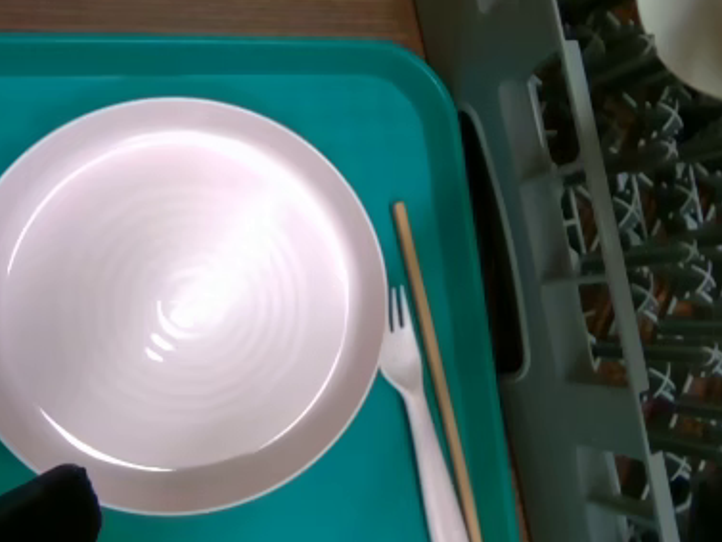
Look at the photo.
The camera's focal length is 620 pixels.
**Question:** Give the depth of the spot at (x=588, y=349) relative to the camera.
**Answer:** 0.30m

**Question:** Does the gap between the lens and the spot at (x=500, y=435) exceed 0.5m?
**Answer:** No

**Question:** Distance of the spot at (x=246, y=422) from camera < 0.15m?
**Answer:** No

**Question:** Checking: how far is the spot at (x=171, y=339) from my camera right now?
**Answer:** 0.29m

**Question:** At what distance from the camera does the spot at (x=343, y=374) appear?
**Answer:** 0.31m

